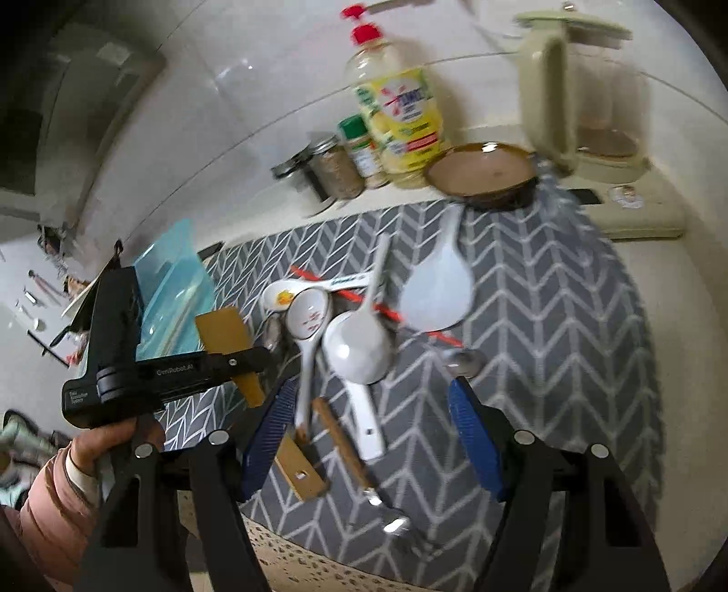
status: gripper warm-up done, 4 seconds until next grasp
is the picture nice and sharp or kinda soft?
it's a bit soft and grainy, but the main objects are still easy to make out.
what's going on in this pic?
a gripper is held over a kitchen counter where spoons and other utensils lie on a patterned mat, with bottles and jars behind them, while a person's hand holds another gripper on the left.
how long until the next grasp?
4 seconds
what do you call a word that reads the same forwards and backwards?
it's called a palindrome, like "level".
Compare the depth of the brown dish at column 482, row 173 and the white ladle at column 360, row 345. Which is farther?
The brown dish.
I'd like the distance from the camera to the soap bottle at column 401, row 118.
0.271 metres.
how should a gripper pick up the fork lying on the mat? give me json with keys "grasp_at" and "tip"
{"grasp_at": "the handle", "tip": "close gently around the handle and keep the prongs pointed away from people"}
